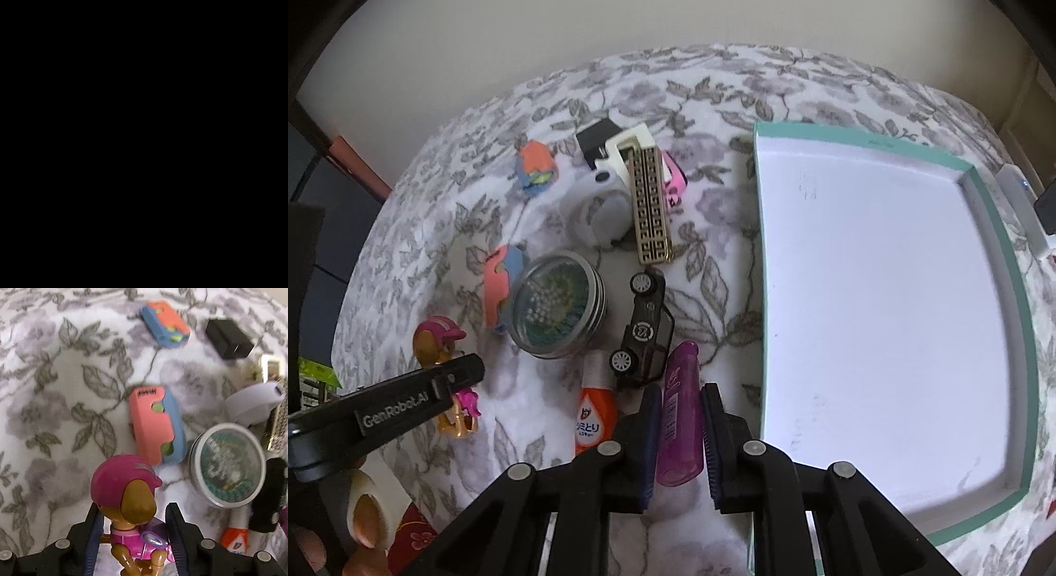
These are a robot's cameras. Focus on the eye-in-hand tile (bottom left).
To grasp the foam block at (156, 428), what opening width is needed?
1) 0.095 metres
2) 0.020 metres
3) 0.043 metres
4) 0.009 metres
3) 0.043 metres

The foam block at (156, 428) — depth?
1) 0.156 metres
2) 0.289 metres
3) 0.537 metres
1) 0.156 metres

